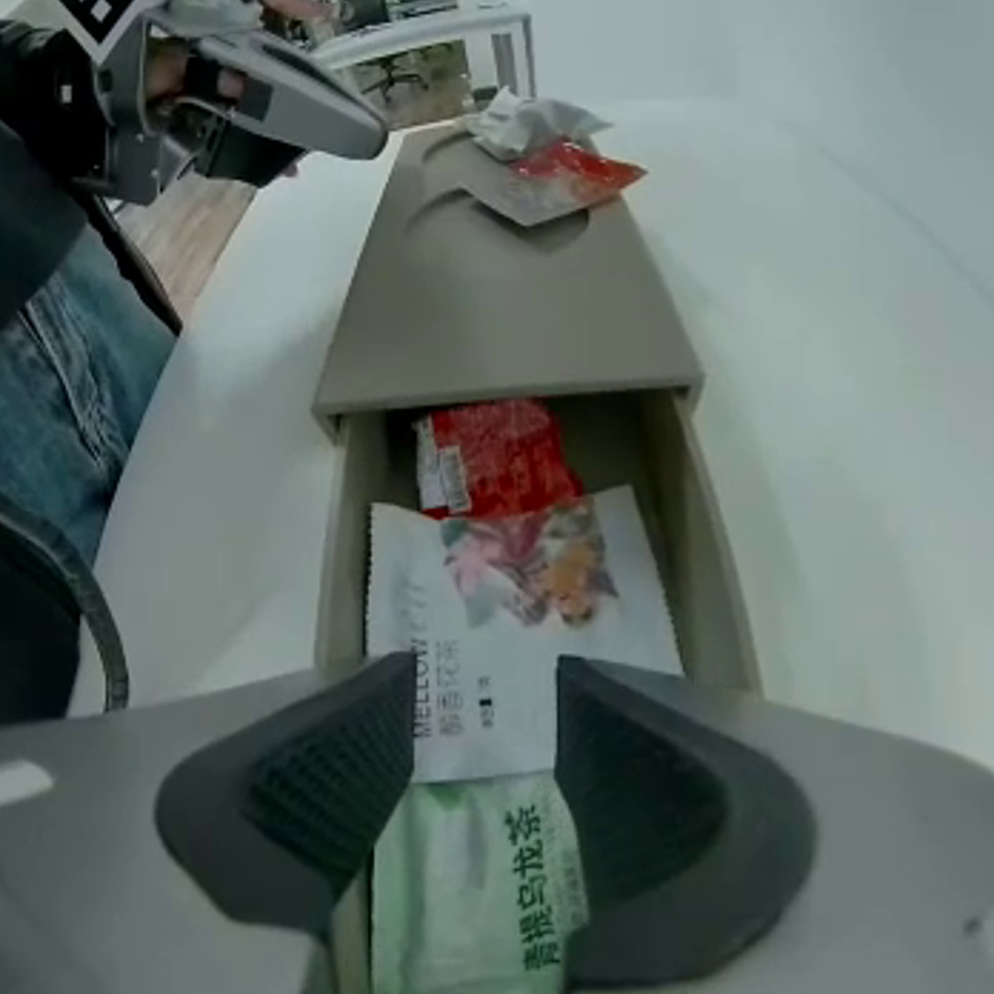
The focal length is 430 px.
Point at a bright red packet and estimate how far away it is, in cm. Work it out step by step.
Pixel: (501, 461)
Edge pixels: (419, 470), (560, 450)
Span in the image = √((560 - 419)² + (470 - 450)²) = 142 px
Real span ≈ 5.3 cm
Depth = focal length × real span / span in the image = 430 × 5.3 / 142 = 16.0 cm
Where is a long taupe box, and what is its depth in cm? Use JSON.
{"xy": [506, 295], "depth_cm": 14.1}
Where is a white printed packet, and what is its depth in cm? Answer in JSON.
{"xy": [535, 581], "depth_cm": 13.1}
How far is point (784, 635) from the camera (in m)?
0.128
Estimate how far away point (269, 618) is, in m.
0.160
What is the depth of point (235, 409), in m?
0.228
